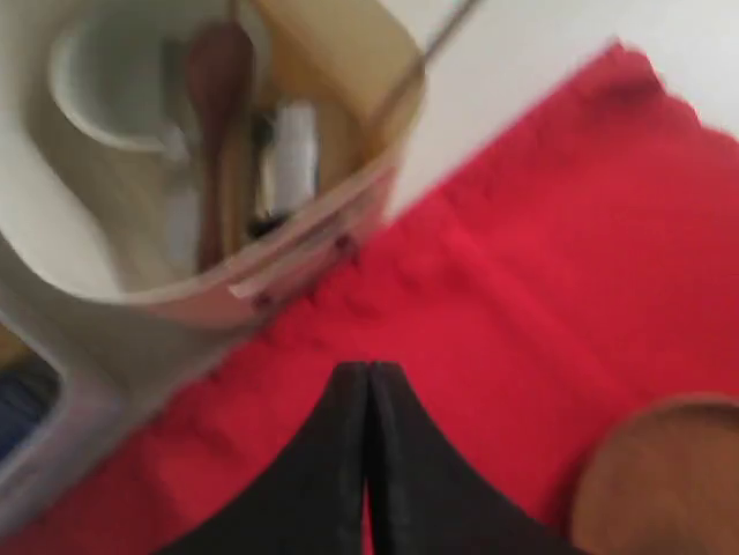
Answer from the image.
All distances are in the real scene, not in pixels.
distance from the spot at pixel (443, 212) to the spot at pixel (647, 60) is roughly 167 millimetres
The distance from the spot at pixel (460, 296) to the spot at pixel (634, 204) is 129 millimetres.
The 3D distance between the spot at pixel (331, 517) and the spot at pixel (561, 309) comes to 300 millimetres.
